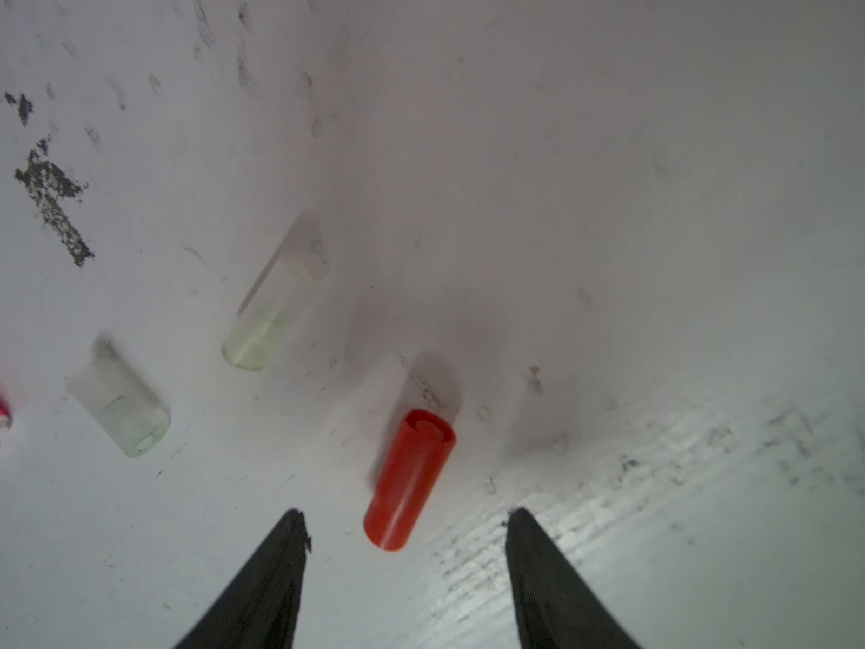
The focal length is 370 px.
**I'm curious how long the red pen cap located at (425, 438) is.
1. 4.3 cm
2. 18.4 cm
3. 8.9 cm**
1

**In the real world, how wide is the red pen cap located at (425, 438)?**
1.6 cm

